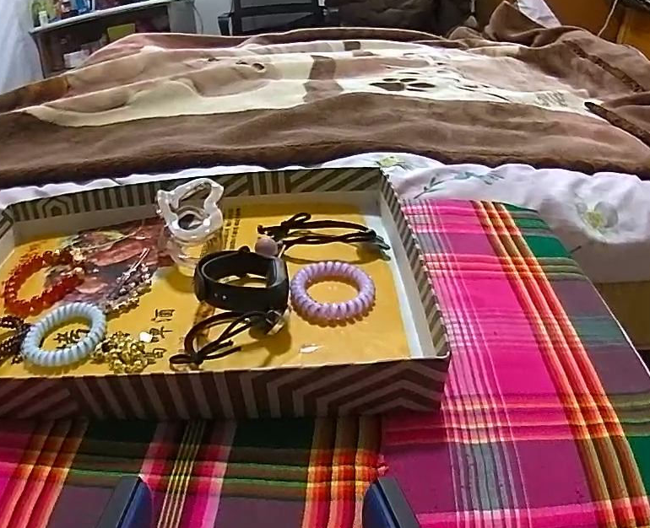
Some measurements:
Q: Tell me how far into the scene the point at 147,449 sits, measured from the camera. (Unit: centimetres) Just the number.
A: 22
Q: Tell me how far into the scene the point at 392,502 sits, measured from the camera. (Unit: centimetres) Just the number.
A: 10
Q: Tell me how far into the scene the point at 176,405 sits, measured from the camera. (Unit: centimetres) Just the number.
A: 23
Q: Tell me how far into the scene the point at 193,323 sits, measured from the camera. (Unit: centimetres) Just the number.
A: 29
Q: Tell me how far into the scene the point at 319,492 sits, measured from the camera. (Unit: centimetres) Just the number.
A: 20
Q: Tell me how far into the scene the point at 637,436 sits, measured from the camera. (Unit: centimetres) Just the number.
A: 22
